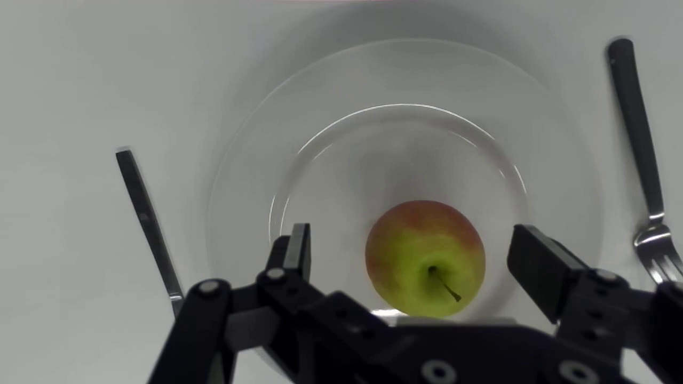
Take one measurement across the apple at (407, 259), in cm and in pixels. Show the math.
Actual span: about 6.4 cm
Endpoints: (365, 259), (485, 259)
Apparent span = 485 - 365 = 120 px
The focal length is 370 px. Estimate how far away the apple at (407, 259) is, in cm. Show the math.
Depth = focal length * actual span / apparent span = 370 * 6.4 / 120 = 19.7 cm
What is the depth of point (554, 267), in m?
0.124
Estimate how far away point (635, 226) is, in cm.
25.6
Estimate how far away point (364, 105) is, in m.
0.232
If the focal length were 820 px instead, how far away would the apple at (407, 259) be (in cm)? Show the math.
Depth = focal length * actual span / apparent span = 820 * 6.4 / 120 = 43.7 cm
